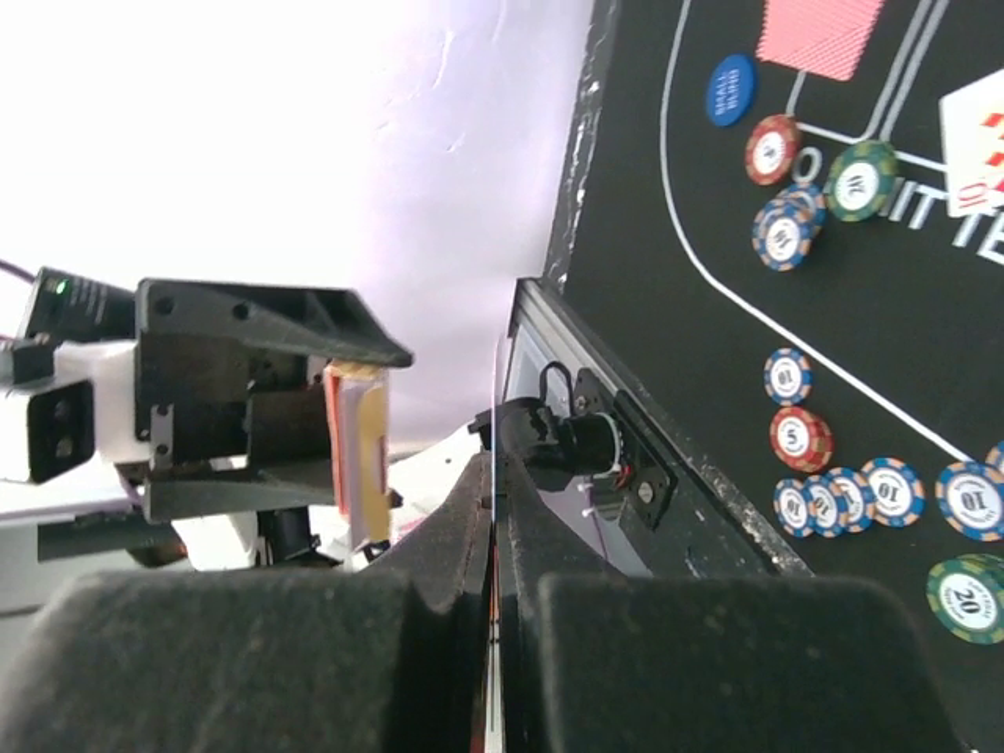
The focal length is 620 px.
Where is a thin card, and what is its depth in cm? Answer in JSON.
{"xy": [974, 109], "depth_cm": 30.1}
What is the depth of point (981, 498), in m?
0.31
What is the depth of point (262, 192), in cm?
69.4
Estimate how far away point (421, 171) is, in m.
0.74
